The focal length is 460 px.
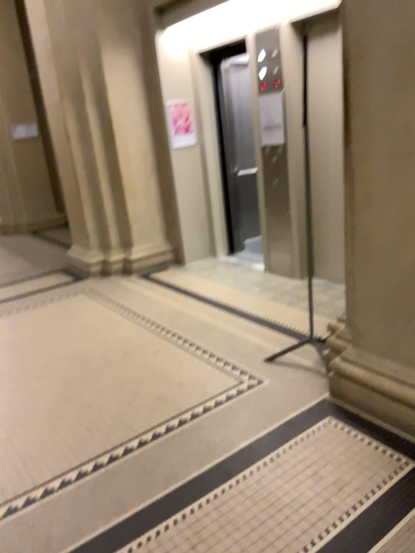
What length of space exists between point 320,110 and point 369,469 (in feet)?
9.73

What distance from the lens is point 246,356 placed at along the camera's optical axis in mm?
2932

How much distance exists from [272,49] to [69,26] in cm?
213

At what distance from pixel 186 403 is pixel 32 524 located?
93 centimetres

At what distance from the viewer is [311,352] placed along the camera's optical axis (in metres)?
2.88

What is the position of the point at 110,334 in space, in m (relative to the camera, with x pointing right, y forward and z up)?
(-0.72, 3.45, -0.48)

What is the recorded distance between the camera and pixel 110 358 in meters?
3.09

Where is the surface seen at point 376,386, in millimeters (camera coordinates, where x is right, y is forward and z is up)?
(830, 2273, -569)

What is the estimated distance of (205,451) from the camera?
7.02ft

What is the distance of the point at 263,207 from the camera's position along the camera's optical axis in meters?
4.52

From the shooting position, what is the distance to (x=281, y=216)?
4430mm

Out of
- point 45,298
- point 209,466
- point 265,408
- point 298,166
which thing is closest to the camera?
point 209,466

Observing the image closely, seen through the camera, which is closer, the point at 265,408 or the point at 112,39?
the point at 265,408

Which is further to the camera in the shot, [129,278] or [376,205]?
[129,278]

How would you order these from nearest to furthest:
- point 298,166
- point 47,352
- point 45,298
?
point 47,352 < point 298,166 < point 45,298

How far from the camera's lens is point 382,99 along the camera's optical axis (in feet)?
6.38

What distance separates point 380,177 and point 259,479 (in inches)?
55.4

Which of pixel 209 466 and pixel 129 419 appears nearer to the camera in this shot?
pixel 209 466

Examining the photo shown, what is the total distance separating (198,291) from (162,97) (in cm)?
218

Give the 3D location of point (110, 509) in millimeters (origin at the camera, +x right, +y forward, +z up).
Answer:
(-387, 1864, -962)

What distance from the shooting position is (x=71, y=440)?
2295 millimetres

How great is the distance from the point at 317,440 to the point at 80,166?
391cm

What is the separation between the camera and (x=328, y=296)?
11.7 feet
